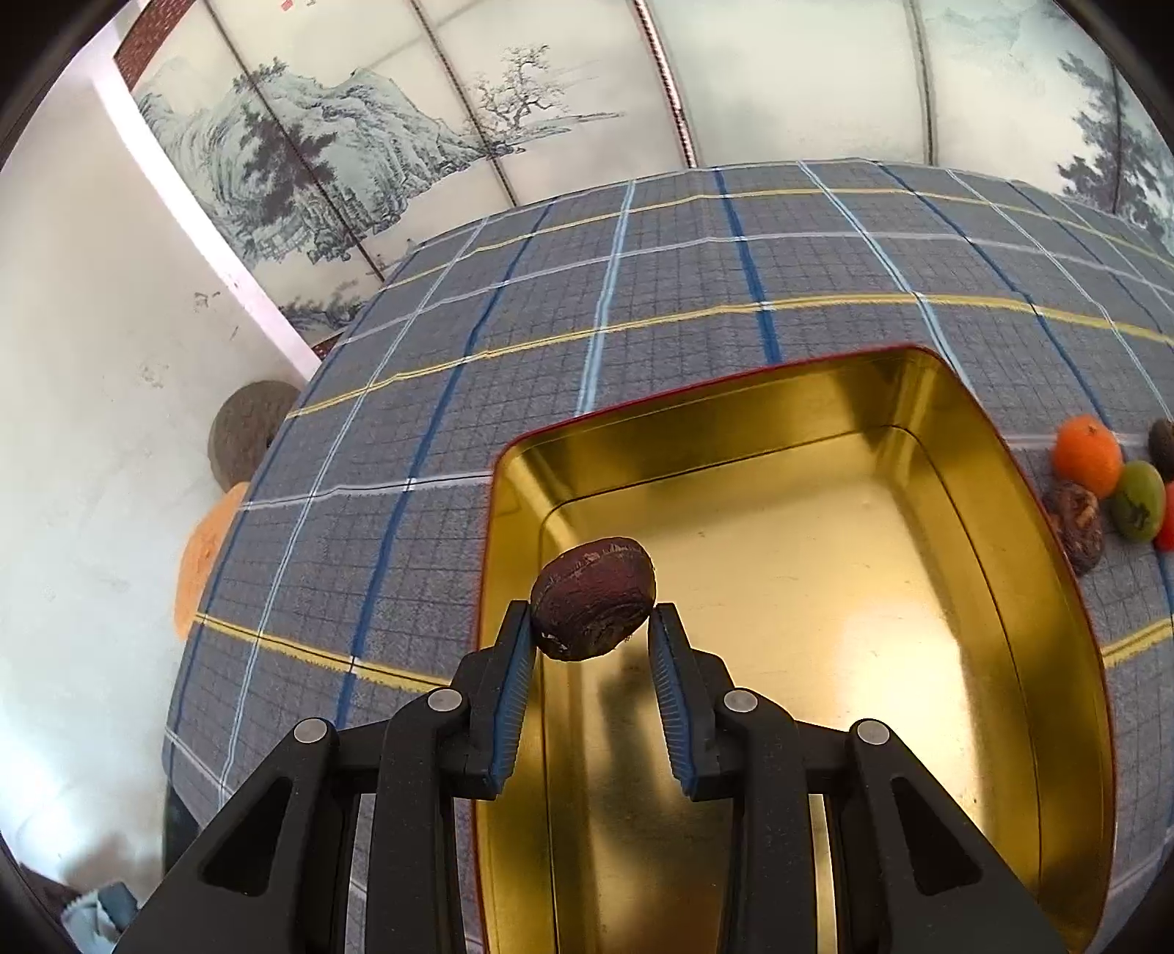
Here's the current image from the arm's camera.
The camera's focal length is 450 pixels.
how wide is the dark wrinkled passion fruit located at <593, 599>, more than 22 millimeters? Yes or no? Yes.
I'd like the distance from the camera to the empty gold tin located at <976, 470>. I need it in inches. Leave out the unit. 4.5
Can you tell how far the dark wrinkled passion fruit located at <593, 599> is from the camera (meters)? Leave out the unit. 0.104
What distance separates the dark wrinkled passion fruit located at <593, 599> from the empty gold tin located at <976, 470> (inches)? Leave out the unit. 5.5
